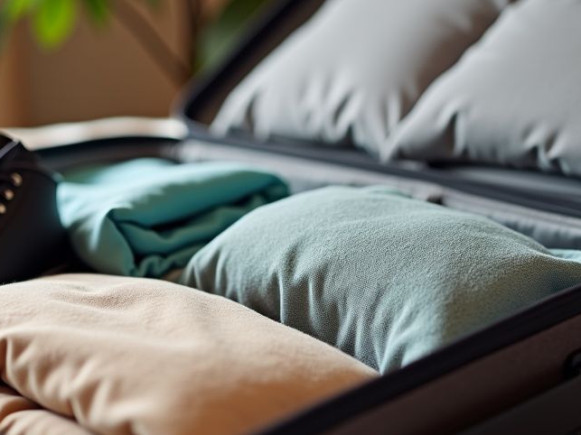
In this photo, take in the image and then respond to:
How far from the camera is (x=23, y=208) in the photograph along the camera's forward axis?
3.24 ft

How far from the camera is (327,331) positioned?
0.84 meters

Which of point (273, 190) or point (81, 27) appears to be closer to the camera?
point (273, 190)

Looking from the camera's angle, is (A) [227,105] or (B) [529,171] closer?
(B) [529,171]

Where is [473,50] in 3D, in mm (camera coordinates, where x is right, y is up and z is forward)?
(220, 203, 1304)

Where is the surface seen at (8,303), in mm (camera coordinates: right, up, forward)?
(-201, -62, 744)

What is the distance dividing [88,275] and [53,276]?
46 millimetres

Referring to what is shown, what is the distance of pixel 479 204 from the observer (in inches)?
44.9

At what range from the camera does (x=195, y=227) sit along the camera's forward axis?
1.06 meters

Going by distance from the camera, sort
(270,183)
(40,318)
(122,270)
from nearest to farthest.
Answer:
1. (40,318)
2. (122,270)
3. (270,183)

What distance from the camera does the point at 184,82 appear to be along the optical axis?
305 cm

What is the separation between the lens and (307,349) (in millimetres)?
712

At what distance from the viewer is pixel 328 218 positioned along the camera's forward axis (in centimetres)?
92

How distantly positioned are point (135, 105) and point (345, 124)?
212 cm

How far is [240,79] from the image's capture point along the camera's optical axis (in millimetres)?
1588

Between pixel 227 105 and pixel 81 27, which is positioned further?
pixel 81 27

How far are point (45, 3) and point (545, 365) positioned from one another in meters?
1.95

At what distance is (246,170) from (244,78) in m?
0.46

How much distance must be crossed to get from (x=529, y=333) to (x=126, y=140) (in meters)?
0.82

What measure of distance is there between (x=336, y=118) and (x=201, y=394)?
789mm

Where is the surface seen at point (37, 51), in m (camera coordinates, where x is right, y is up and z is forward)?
(-0.76, 0.50, 3.14)

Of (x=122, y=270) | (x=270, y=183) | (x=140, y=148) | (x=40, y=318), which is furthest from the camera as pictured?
(x=140, y=148)

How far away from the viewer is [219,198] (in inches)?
43.5
